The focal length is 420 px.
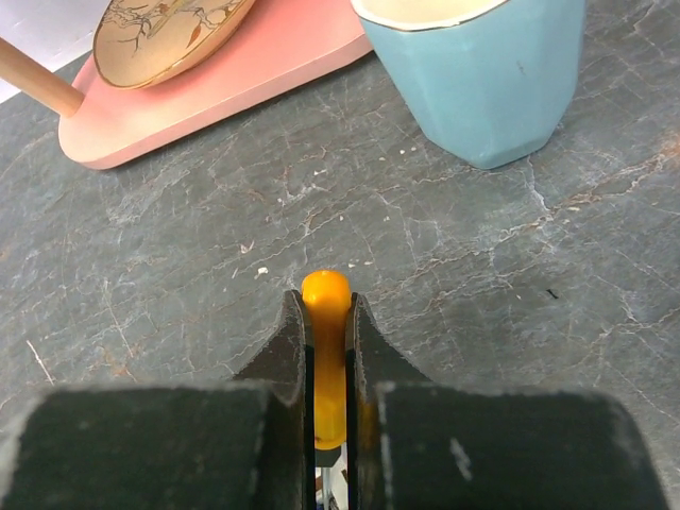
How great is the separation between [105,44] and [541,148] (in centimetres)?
38.2

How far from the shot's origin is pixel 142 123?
34.9cm

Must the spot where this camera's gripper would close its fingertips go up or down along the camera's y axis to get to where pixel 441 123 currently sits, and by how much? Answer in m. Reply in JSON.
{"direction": "up", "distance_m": 0.076}

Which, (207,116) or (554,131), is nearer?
(554,131)

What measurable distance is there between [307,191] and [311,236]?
1.33 inches

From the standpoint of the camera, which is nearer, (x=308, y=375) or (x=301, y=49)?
(x=308, y=375)

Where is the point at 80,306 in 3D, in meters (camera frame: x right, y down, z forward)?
(-0.219, 0.043, 0.349)

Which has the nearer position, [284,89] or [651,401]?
[651,401]

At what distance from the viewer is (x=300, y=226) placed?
272mm

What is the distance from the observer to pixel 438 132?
192 mm

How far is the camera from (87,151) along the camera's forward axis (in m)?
0.377

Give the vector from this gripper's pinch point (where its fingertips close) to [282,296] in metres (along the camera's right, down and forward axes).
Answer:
(-0.033, 0.008, 0.110)

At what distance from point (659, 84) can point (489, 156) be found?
3.60 inches

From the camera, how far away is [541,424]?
0.107 feet

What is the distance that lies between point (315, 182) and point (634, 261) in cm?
18.4

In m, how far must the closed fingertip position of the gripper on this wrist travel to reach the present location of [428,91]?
0.092

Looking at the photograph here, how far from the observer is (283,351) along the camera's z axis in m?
0.102

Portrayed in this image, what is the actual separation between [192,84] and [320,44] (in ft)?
0.382

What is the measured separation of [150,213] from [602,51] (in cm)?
33.5

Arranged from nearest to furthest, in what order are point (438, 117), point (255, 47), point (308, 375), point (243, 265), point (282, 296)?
1. point (308, 375)
2. point (438, 117)
3. point (282, 296)
4. point (243, 265)
5. point (255, 47)

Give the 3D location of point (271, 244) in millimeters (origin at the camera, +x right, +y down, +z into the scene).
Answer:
(-44, -7, 277)

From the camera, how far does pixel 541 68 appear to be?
14.9 cm

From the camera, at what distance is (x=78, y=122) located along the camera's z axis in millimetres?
401

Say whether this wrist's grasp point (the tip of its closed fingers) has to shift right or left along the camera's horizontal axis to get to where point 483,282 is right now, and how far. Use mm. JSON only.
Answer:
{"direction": "right", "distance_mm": 75}

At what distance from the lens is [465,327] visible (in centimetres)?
20.4

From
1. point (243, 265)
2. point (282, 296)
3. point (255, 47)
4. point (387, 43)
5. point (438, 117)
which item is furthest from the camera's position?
point (255, 47)

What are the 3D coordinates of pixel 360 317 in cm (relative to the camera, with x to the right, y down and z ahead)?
(0.7, 1.9, 13.1)
